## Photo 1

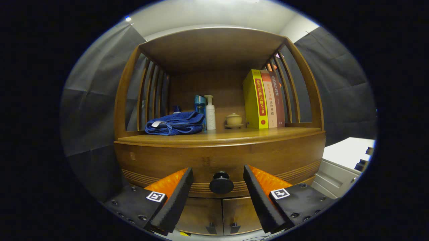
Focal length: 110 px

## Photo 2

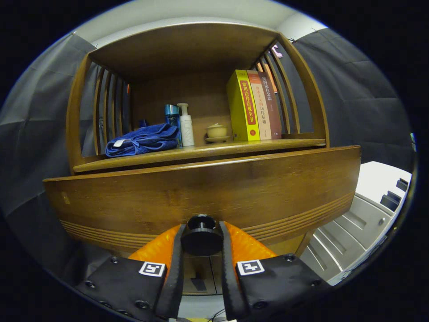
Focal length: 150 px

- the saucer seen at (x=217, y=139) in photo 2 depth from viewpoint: 49.7 cm.
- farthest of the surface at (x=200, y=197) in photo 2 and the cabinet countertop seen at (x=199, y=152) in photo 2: The cabinet countertop seen at (x=199, y=152) in photo 2.
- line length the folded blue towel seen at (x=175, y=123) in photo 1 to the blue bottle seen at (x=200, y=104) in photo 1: 20.4 cm.
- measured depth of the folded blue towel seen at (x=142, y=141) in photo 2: 29.8 cm.
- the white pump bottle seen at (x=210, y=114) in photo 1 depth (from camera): 49.9 cm.
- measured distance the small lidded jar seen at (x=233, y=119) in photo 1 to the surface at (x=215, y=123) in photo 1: 10.0 cm.
